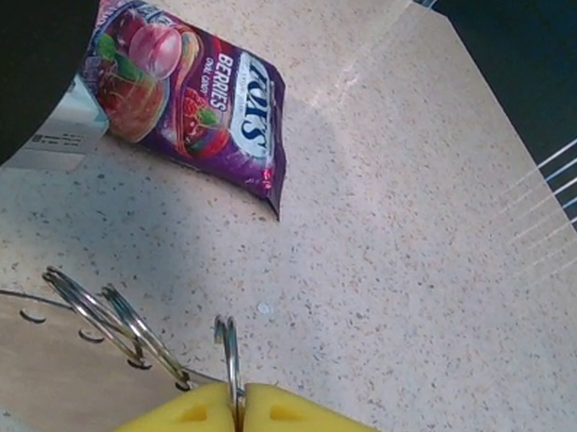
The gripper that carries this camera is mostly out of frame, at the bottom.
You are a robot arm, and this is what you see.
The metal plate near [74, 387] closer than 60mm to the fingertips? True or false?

true

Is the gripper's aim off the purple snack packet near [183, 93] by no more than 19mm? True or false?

false

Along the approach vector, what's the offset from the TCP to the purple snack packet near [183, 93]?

271mm

